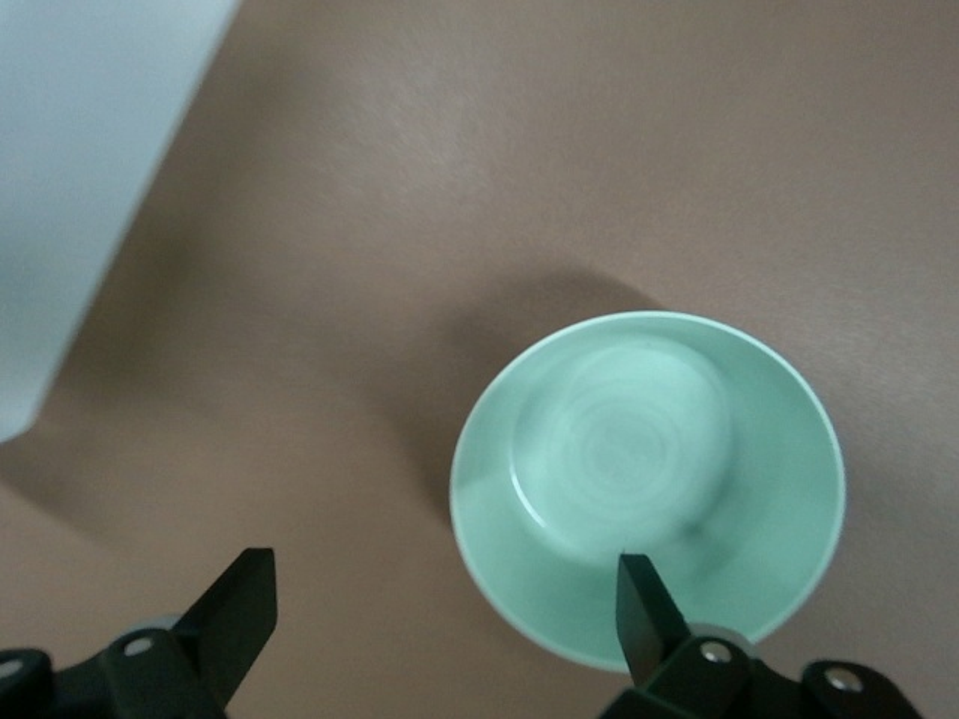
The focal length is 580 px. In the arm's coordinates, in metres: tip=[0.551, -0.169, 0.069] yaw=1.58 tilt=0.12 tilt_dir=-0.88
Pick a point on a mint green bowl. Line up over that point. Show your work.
Mint green bowl: at (657, 435)
Where the gripper would land: (459, 544)
Gap right in the image ≈ 0.071 m
Gap up in the image ≈ 0.024 m
Image right, in the arm's axes = (cos(yaw), sin(yaw)) = (cos(1.58), sin(1.58)) = (-0.009, 1.000)
Image up, in the arm's axes = (-sin(yaw), cos(yaw)) = (-1.000, -0.009)
Move = gap right × image right + gap up × image up = 0.071 × (-0.009, 1.000) + 0.024 × (-1.000, -0.009) = (-0.025, 0.071) m
Target = tip + move = (0.551, -0.169) + (-0.025, 0.071) = (0.526, -0.098) m
Distance to move = √((-0.025)² + 0.071²) = 0.075 m
Lined up before moving (within 0.02 m)? 0.075 ≥ 0.02, so no
